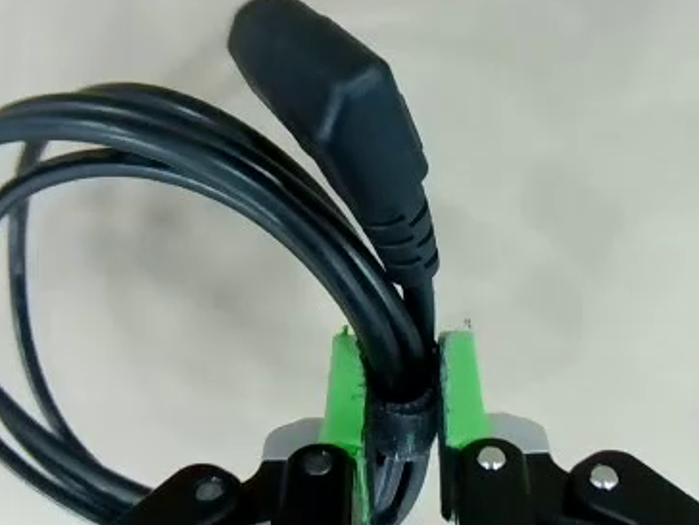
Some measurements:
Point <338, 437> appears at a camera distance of 11.6 centimeters.
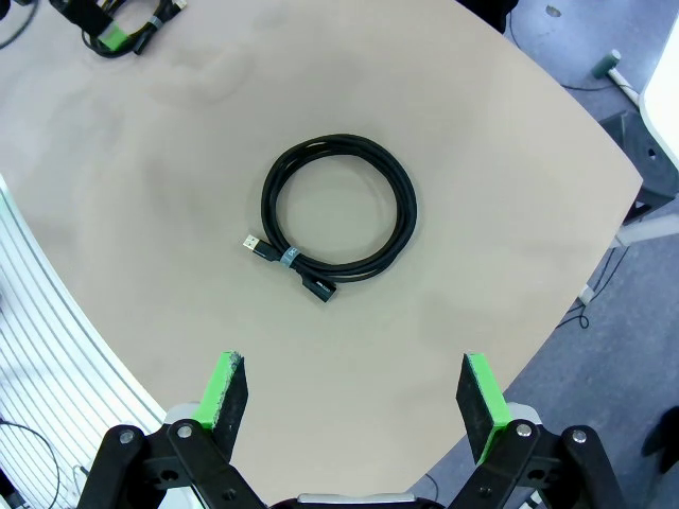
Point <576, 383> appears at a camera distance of 119.7 centimeters.
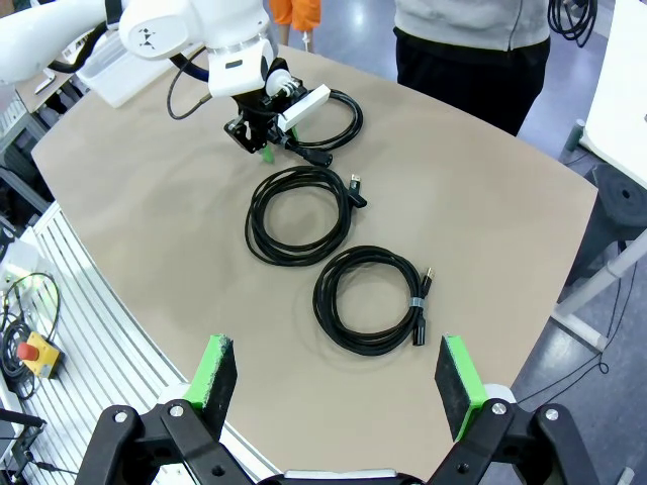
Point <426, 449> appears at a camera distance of 36.3 centimeters.
